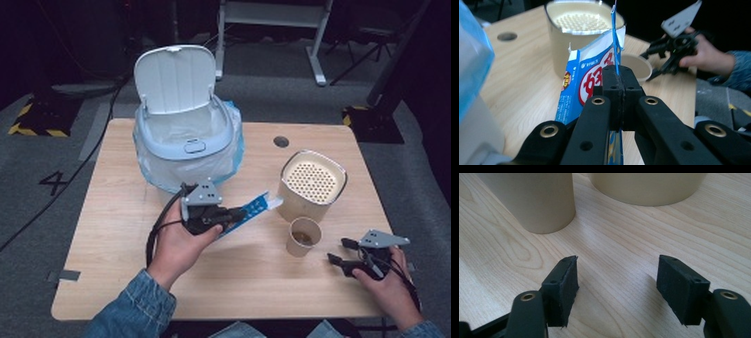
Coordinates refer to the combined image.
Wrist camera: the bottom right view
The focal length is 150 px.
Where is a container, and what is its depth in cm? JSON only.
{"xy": [646, 186], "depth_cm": 13.1}
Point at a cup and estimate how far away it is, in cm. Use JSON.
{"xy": [532, 200], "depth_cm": 10.0}
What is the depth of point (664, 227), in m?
0.135
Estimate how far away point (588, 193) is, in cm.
16.0
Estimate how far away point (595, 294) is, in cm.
10.4
